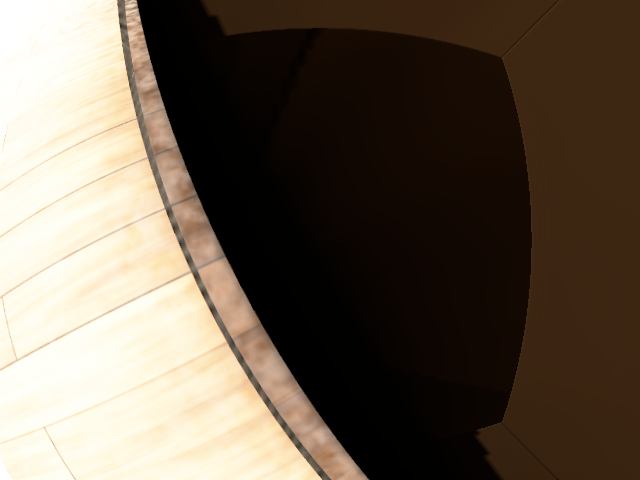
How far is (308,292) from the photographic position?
0.494ft

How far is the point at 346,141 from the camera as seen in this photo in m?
0.073

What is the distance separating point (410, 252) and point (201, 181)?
0.325 metres

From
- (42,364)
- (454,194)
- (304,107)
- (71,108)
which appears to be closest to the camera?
(454,194)

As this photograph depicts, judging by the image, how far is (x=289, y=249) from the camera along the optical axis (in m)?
0.147

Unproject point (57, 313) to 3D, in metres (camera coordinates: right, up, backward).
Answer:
(-0.421, -0.118, -0.274)

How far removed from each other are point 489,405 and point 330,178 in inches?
3.61

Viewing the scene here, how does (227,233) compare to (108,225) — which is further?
(108,225)

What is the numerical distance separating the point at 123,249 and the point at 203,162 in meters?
0.229

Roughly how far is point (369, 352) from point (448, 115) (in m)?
0.106

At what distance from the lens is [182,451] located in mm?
274

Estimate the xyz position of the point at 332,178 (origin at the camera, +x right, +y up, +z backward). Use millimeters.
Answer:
(4, 20, -86)

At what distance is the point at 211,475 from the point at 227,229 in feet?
1.217

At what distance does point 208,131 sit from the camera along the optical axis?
0.200m

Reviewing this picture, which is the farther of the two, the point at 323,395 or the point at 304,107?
the point at 323,395

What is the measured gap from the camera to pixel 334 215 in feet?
0.311

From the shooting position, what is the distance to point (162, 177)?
1.360 feet

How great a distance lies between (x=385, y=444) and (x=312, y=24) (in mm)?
248

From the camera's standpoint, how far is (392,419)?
0.129 meters

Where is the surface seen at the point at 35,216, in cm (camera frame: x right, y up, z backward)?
(-53.2, 4.4, -29.9)

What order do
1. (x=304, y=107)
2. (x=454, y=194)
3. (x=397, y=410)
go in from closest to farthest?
(x=454, y=194) → (x=304, y=107) → (x=397, y=410)

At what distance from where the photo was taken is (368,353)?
119 millimetres

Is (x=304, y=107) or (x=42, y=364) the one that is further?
(x=42, y=364)
